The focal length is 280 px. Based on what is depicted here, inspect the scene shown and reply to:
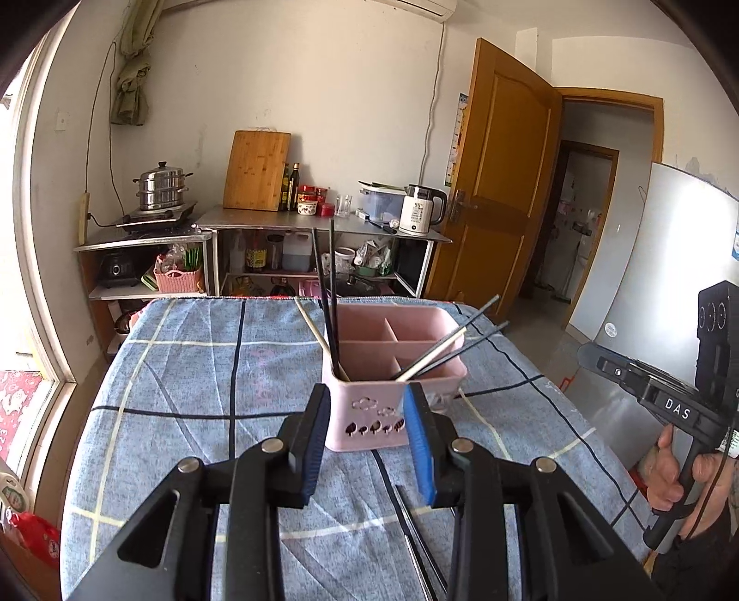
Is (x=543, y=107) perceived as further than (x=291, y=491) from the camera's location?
Yes

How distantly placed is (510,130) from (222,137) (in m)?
1.600

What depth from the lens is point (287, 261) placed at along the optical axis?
149.9cm

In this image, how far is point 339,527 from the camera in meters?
0.218

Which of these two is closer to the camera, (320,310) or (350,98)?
(320,310)

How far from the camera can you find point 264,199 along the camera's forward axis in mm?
1340

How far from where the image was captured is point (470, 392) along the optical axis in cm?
42.1

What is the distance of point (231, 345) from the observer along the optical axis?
42.4 centimetres

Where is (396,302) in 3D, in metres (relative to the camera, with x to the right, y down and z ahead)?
(0.073, -0.037, 0.652)

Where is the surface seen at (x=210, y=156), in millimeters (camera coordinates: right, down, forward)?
(-833, -867, 1185)

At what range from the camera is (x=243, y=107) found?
110.0 centimetres

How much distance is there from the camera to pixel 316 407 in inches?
3.96

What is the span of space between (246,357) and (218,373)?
55 mm

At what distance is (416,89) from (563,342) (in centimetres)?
246.2

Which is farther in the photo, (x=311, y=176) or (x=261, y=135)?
(x=311, y=176)

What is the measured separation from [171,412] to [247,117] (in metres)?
1.512

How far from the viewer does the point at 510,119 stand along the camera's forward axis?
3.849 feet

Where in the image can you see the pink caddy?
[393, 370]
